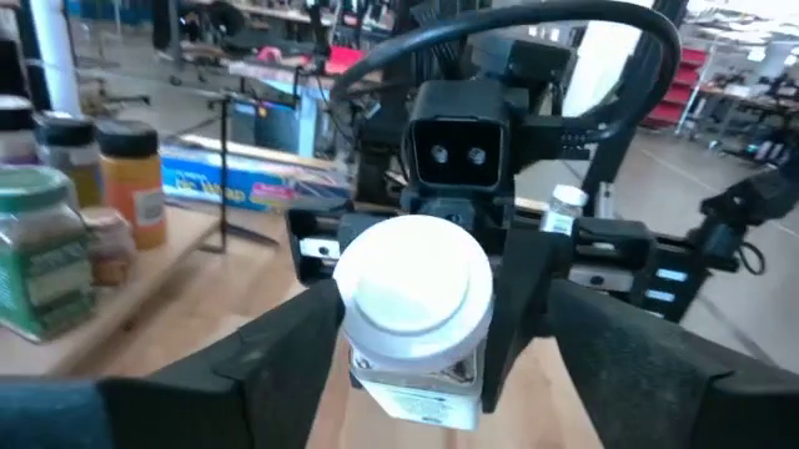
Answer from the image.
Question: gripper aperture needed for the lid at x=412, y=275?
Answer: 3.8 cm

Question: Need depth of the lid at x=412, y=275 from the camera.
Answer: 10.5 cm

